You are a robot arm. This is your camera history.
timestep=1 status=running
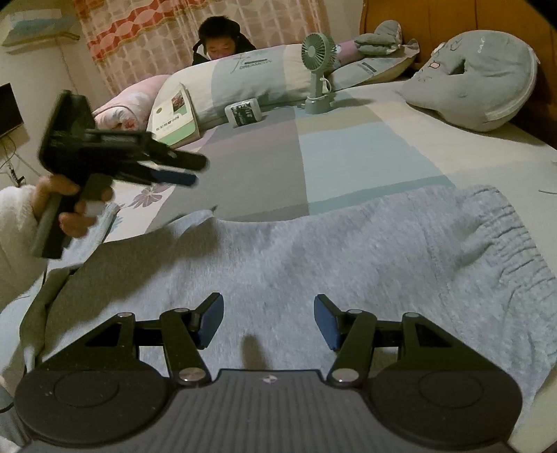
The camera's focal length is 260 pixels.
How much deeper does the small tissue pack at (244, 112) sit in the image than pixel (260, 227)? That's about 14.5 inches.
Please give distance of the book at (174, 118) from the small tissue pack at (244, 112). Close to 10.6 inches.
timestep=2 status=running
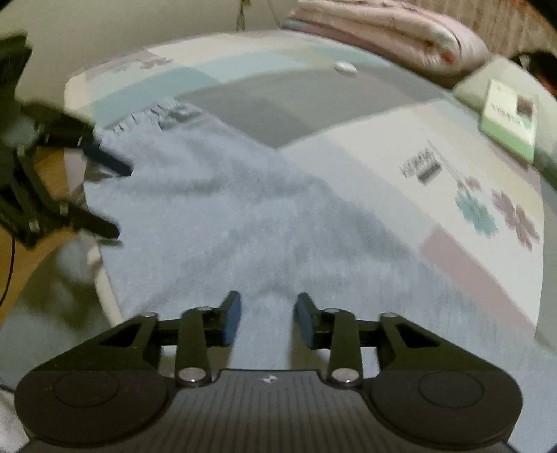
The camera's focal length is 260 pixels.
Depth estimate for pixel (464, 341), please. Pixel (464, 341) sits about 5.6 inches away.
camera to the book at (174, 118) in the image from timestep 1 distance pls Approximately 28.7 inches.
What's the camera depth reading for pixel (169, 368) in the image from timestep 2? Roughly 4.8 inches from the viewpoint.
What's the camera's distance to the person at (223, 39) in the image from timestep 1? Maybe 37.7 inches.
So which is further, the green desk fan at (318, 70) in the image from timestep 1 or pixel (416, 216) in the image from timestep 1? the green desk fan at (318, 70) in the image from timestep 1
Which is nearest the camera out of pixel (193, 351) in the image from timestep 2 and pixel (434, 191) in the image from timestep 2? That would be pixel (193, 351) in the image from timestep 2.
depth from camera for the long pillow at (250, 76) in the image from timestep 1 The long pillow at (250, 76) in the image from timestep 1 sits about 26.6 inches away.
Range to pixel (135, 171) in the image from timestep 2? Somewhere near 9.0 inches.
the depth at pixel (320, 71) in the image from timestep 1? I'd say 20.0 inches.
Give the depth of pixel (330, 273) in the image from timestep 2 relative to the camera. That's 7.0 inches.
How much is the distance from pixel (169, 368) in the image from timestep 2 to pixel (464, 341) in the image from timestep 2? Around 7.9 inches.
